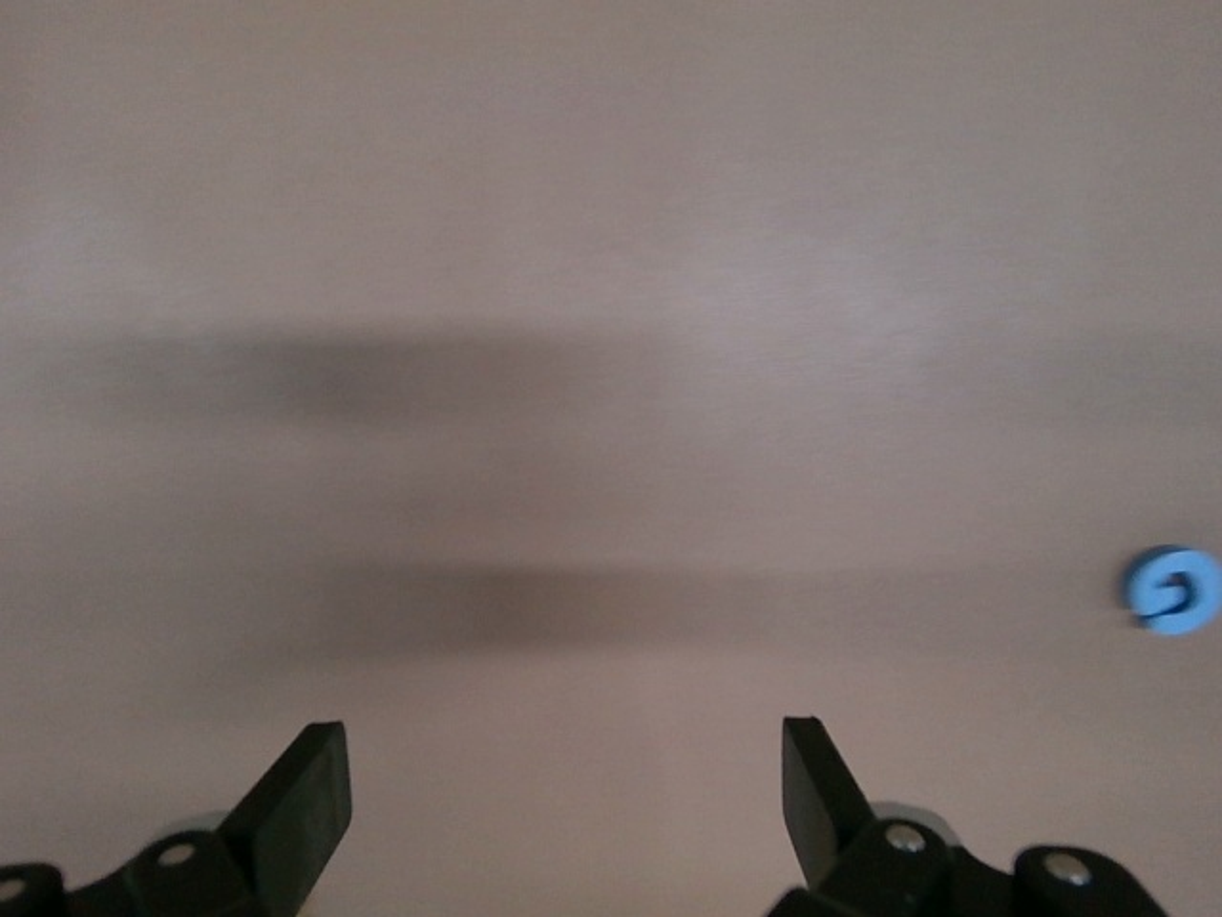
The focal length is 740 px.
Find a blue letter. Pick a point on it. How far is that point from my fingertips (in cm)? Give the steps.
Where the fingertips would meet: pixel (566, 730), depth ≈ 16.4 cm
Blue letter: pixel (1171, 589), depth ≈ 26.8 cm
Forward = object depth − fingertip depth = 26.8 − 16.4 = 10.4 cm
Right of the fingertips ≈ 21.5 cm
Down from the fingertips ≈ -1.3 cm
Total distance = √(forward² + right² + down²) = √(10.4² + 21.5² + (-1.3)²) = 23.9 cm
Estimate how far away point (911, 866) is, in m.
0.097
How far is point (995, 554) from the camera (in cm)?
26.9
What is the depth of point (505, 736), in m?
0.277
